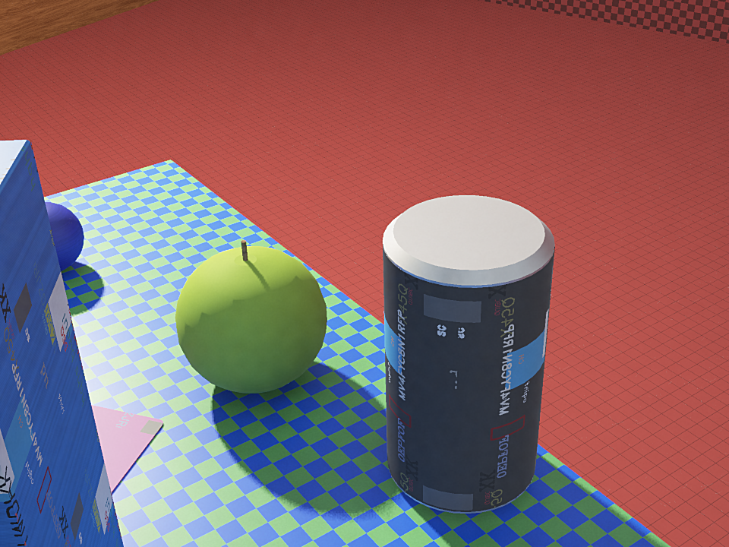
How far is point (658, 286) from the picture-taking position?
74.05 inches

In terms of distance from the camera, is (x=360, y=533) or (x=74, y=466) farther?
(x=360, y=533)

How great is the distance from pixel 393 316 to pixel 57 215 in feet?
0.90

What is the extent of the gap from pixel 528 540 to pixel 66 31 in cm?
324.2

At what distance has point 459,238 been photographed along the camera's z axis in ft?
1.21

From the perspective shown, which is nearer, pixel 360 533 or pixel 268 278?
pixel 360 533

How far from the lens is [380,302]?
6.100ft

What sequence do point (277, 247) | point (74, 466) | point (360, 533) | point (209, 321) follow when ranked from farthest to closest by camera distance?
1. point (277, 247)
2. point (209, 321)
3. point (360, 533)
4. point (74, 466)

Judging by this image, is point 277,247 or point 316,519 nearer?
point 316,519

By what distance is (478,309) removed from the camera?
354mm

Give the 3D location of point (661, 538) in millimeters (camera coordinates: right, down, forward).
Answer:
(411, 366, 1345)

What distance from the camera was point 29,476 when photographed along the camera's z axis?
242 millimetres

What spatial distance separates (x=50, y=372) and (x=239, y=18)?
327.3 cm

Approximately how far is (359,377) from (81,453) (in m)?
0.22

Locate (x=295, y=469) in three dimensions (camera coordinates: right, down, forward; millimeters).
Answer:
(-31, 88, 440)

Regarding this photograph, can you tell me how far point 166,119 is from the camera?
264.5 centimetres

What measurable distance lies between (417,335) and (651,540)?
133 millimetres

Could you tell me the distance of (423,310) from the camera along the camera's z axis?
14.20 inches

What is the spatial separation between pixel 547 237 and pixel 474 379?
61mm

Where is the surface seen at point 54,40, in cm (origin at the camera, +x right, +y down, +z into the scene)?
(-103.3, -77.5, 324.1)

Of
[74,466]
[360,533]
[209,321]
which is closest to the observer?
[74,466]

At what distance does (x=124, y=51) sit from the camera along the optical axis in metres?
3.13

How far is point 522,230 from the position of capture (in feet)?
1.22
